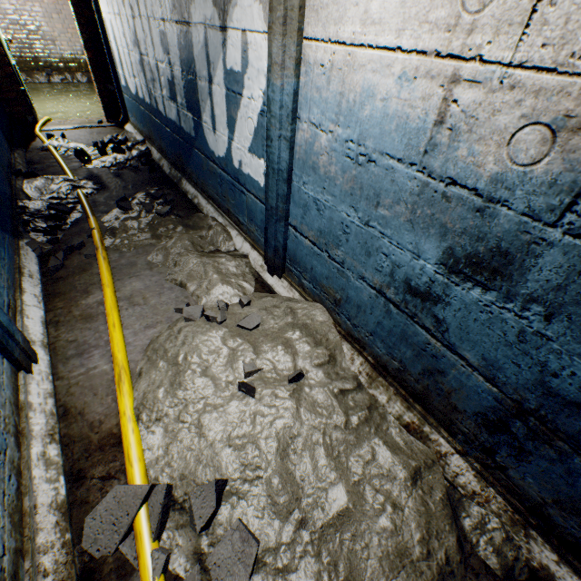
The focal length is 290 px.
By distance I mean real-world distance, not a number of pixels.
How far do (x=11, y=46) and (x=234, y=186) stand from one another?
974 centimetres

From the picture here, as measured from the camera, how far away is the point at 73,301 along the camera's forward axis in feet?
7.11

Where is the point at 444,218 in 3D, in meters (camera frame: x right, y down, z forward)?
(0.59, -0.28, 1.11)

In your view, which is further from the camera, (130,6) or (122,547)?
(130,6)

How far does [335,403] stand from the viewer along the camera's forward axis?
1.63m

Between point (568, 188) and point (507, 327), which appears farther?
point (507, 327)

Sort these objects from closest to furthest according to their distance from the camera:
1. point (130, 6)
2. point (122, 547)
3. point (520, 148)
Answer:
point (520, 148) → point (122, 547) → point (130, 6)

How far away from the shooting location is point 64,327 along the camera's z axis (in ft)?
6.52

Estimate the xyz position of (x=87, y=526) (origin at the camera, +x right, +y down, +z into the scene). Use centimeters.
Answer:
(-84, 97, 120)

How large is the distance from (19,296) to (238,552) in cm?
205

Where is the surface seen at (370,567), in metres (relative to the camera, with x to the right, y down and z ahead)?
(0.31, 1.08, 1.13)

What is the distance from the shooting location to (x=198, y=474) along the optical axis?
1.35 metres

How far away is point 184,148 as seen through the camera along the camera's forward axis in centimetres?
331

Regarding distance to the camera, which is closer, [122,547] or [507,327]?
[507,327]

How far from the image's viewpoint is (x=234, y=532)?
116cm

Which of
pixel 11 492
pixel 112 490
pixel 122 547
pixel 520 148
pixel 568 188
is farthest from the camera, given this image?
pixel 112 490

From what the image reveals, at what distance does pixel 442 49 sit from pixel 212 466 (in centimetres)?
186

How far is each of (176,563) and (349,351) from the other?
1302 millimetres

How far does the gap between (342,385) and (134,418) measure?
1.16m

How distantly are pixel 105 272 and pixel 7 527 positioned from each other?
67.8 inches

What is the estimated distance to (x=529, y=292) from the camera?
960mm

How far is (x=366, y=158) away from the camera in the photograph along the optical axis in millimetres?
1313

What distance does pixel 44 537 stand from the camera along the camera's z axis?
1112 mm
